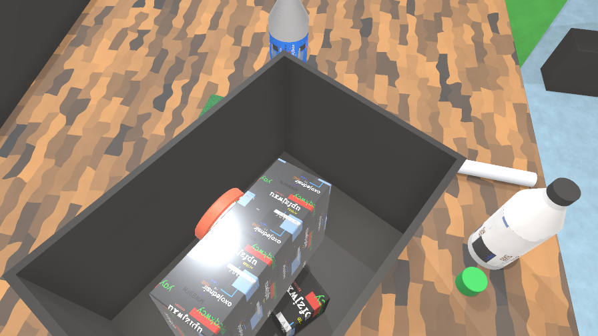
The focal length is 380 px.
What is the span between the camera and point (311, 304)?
46.4cm

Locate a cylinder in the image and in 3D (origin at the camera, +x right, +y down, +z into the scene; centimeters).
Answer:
(471, 281), at (24.2, 16.0, 53.9)

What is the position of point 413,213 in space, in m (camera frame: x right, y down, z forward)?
(0.161, 0.063, 0.541)

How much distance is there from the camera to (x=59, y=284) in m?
0.39

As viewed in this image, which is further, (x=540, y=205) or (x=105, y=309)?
(x=105, y=309)

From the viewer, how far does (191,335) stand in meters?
0.29

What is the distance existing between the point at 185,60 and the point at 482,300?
0.69 meters

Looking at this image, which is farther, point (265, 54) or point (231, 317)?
point (265, 54)

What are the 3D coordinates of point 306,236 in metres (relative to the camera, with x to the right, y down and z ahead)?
(0.007, 0.065, 0.363)

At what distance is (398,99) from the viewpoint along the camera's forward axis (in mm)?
751

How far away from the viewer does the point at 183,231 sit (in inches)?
21.32

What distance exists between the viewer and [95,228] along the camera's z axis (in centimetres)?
38.6

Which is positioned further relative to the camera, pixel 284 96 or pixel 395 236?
pixel 395 236

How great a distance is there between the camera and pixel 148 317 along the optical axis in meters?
0.52

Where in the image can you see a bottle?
(522,223)

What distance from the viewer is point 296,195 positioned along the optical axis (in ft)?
1.14

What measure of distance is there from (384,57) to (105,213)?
63.3 cm

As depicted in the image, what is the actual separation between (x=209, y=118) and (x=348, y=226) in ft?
0.94

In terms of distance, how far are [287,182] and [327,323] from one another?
266mm
